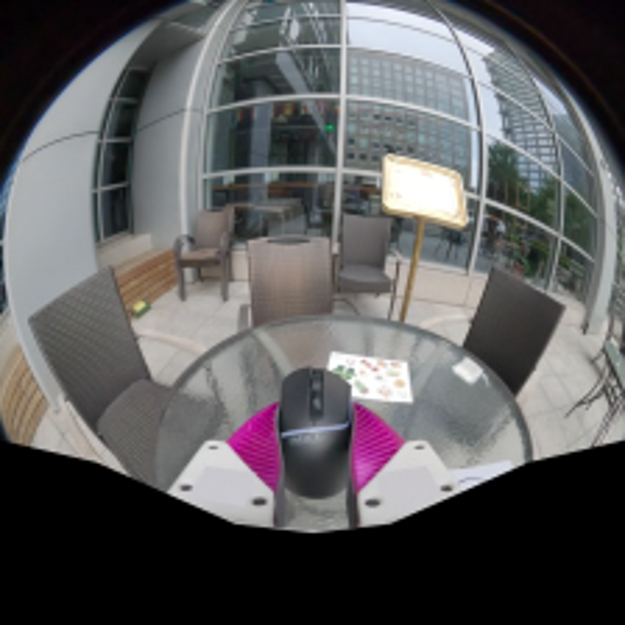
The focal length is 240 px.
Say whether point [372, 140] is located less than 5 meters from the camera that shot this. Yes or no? Yes
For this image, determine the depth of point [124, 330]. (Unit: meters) 0.83 meters
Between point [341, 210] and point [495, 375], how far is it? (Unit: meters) 2.48 meters
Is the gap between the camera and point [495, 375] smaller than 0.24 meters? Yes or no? No
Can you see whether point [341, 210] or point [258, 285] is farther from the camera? Point [341, 210]
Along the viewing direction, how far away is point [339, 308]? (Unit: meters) 2.52 meters
